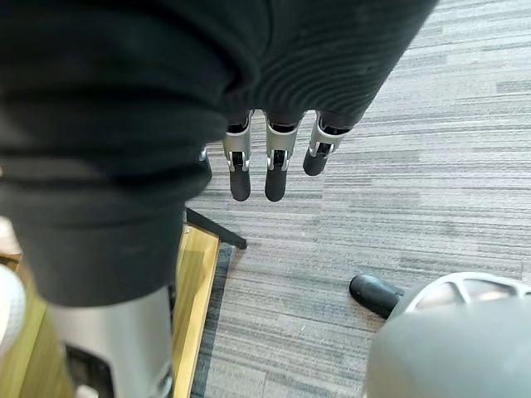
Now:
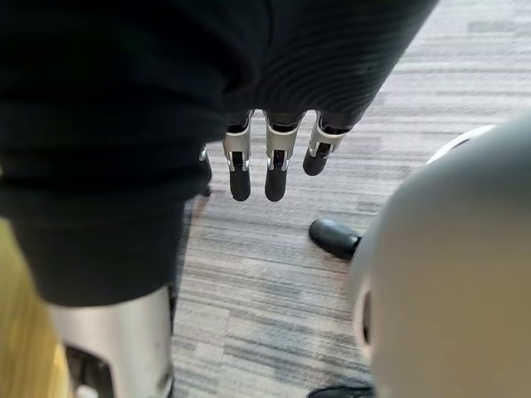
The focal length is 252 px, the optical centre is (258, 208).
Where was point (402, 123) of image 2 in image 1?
[440, 178]
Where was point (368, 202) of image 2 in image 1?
[412, 258]
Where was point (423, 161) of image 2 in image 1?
[466, 216]
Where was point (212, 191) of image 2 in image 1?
[248, 244]
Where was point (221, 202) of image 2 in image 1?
[256, 255]
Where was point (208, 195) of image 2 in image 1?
[244, 248]
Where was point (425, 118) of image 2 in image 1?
[463, 174]
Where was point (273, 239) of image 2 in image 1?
[311, 294]
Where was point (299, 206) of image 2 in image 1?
[338, 261]
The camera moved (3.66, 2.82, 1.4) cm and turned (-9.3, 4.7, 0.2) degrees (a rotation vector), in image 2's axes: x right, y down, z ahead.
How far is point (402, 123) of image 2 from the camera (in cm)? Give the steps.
Same point in image 1: (440, 178)
Lens distortion: small
Corrected for the turn = (440, 178) rotated by (9.3, -4.7, -0.2) degrees = (415, 138)
Disparity in y = 138 − 123 = 15 px
Pixels from centre = 138 − 208 = -70 px
Depth = (focal length × move down − pixels from centre × move ahead) ÷ disparity = (252 × 2.82 − (-70) × 1.4) ÷ 15 = (710.64 − (-98)) ÷ 15 = 808.64 ÷ 15 = 53.9 cm
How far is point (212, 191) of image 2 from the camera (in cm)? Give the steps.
Same point in image 1: (248, 244)
Lens distortion: small
Corrected for the turn = (248, 244) rotated by (9.3, -4.7, -0.2) degrees = (227, 203)
Disparity in x = 227 − 212 = 15 px
Pixels from centre = 227 − 258 = -31 px
Depth = (focal length × move right − pixels from centre × move ahead) ÷ disparity = (252 × 3.66 − (-31) × 1.4) ÷ 15 = (922.32 − (-43.4)) ÷ 15 = 965.72 ÷ 15 = 64.4 cm
